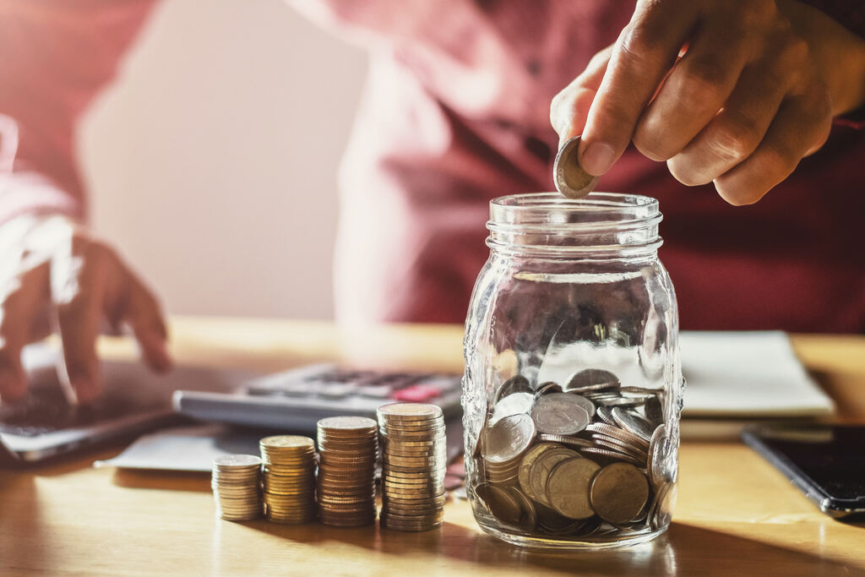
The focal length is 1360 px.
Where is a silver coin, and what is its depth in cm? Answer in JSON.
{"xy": [560, 415], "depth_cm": 51.4}
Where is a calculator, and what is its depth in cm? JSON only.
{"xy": [321, 395], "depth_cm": 66.9}
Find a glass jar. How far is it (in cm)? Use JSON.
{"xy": [572, 374], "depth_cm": 53.7}
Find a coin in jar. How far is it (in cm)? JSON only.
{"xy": [572, 487], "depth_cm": 50.2}
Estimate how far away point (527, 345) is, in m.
0.540
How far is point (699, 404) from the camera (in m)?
0.712
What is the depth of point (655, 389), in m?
0.538
